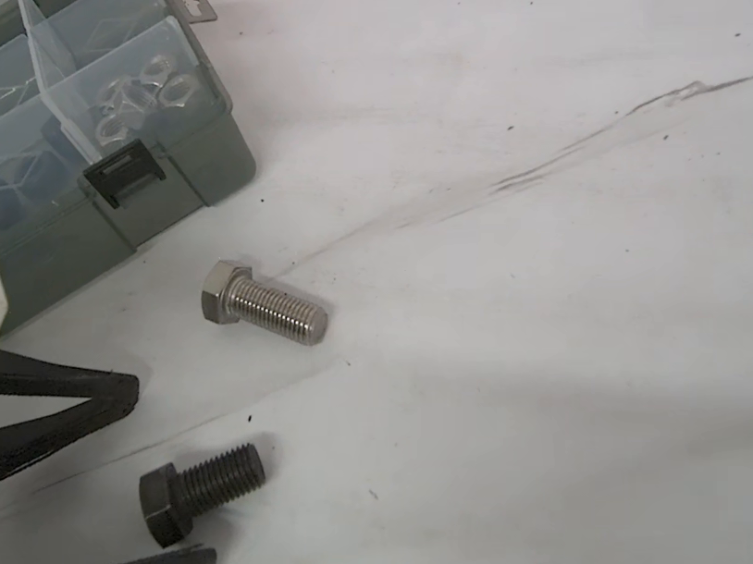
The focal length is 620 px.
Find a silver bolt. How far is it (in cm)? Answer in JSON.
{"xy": [238, 298], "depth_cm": 25.1}
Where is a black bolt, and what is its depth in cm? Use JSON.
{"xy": [176, 495], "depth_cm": 21.4}
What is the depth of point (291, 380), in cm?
24.3
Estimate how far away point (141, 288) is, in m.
0.29
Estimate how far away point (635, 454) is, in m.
0.19
